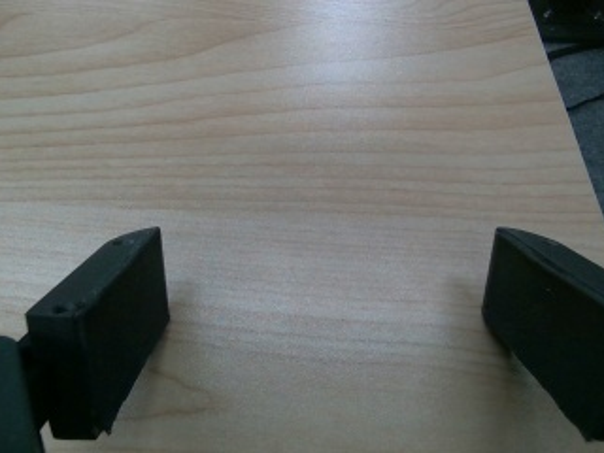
Compute the depth difference, point [448, 142] minus point [327, 270]. (in centimetres) Close to 2.3 centimeters.
what depth is point [199, 314] at
(in centimetres) About 10.3 centimeters.
Camera-to-point [378, 153] range, in centimetres? It's roughly 13.0 centimeters from the lens.
Roughly how far is point [172, 114] from point [378, 153] in the actual scene, in centimetres? They're about 6.9 centimeters apart.
What's the distance to point [525, 168] from the camera position, in centimetres? 12.9 centimeters from the camera.
